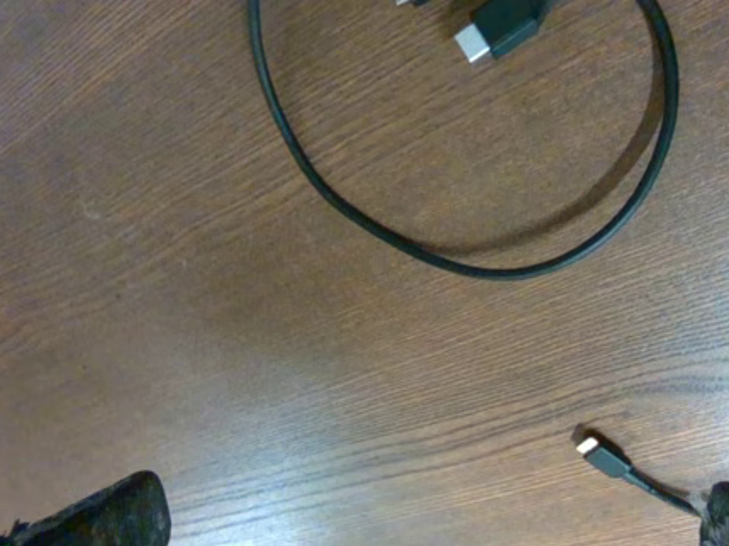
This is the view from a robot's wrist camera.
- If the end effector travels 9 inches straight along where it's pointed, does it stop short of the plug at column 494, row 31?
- Nope
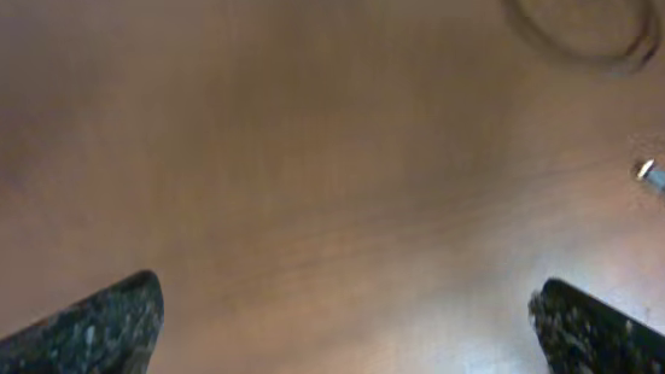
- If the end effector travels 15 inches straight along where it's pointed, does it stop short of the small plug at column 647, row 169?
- Nope
